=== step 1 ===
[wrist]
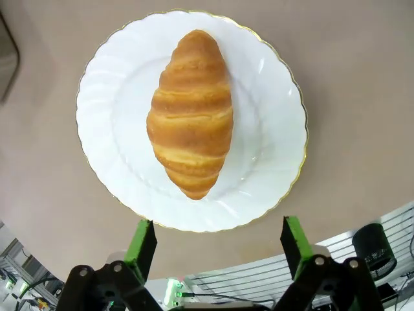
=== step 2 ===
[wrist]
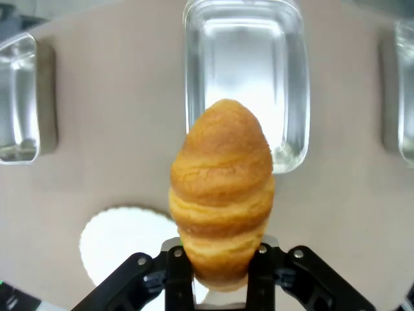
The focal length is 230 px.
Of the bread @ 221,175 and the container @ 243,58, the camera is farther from the container.
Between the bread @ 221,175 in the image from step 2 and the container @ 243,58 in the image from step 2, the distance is 22.5 centimeters.
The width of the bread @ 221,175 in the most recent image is 4.5 centimeters.
